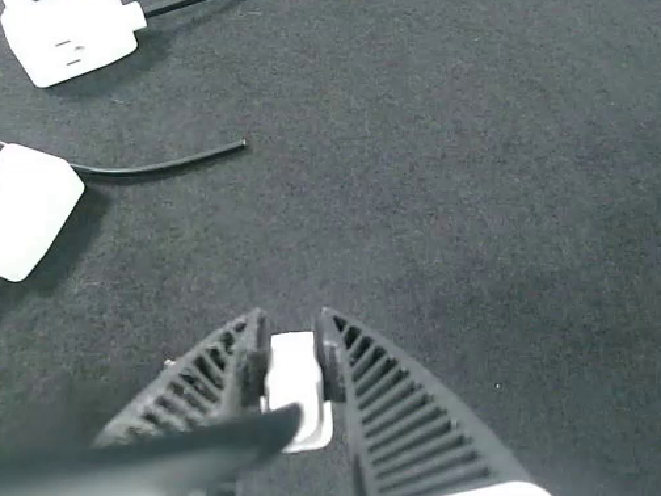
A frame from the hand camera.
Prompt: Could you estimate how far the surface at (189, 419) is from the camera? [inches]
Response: 3.9 inches

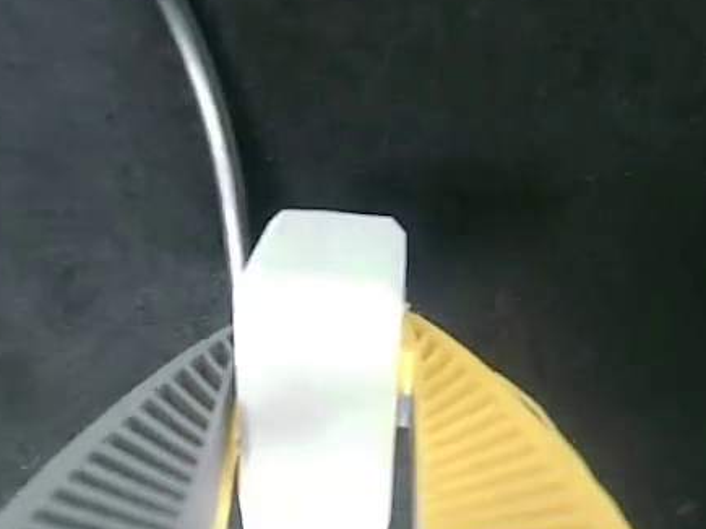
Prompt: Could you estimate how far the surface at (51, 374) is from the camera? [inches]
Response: 5.7 inches

